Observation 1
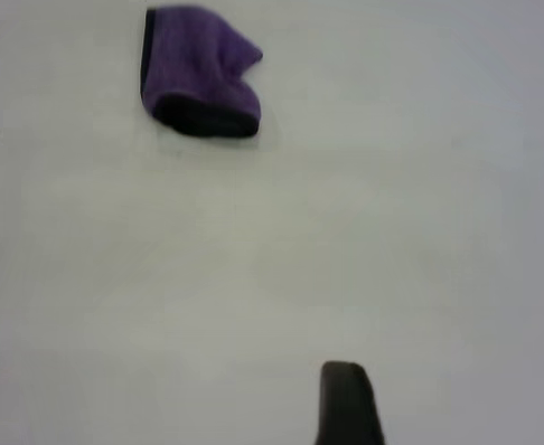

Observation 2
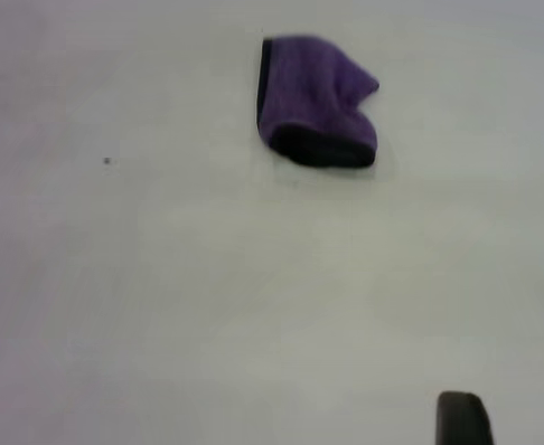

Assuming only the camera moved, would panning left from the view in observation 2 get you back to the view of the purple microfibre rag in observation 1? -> no
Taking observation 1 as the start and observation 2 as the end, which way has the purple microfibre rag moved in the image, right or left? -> right
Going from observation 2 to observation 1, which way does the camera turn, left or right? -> right
